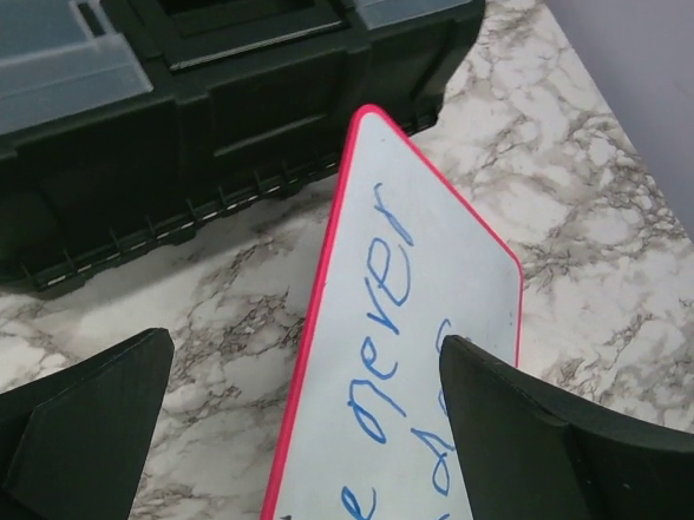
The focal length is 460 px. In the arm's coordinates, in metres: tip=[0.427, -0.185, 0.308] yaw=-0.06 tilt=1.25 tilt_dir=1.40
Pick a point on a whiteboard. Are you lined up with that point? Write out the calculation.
Whiteboard: at (367, 489)
Where the gripper would land if lowered straight down: (214, 417)
Gap right in the image ≈ 0.086 m
Gap up in the image ≈ -0.053 m
Image right, in the arm's axes = (cos(yaw), sin(yaw)) = (cos(-0.06), sin(-0.06)) = (0.998, -0.060)
Image up, in the arm's axes = (-sin(yaw), cos(yaw)) = (0.060, 0.998)
Move = gap right × image right + gap up × image up = 0.086 × (0.998, -0.060) + (-0.053) × (0.060, 0.998) = (0.083, -0.058) m
Target = tip + move = (0.427, -0.185) + (0.083, -0.058) = (0.510, -0.243) m
Distance to move = √(0.083² + (-0.058)²) = 0.101 m
Lined up (within 0.02 m)? 0.101 ≥ 0.02, so no
